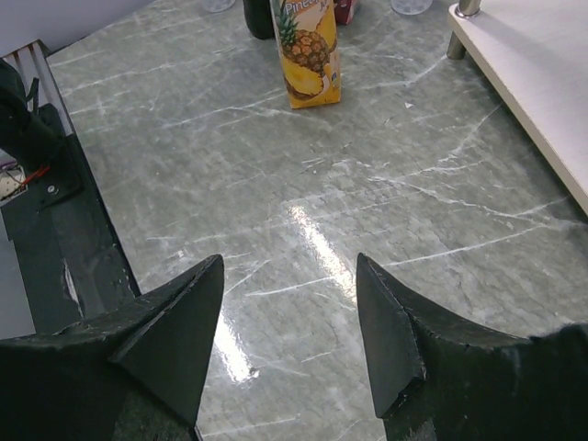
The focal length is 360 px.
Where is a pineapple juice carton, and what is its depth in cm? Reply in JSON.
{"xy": [305, 25], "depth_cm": 39.1}
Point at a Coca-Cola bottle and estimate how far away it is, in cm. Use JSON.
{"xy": [262, 23], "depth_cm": 55.7}
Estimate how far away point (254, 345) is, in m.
0.376
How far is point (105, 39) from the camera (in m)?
0.653
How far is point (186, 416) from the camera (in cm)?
10.2
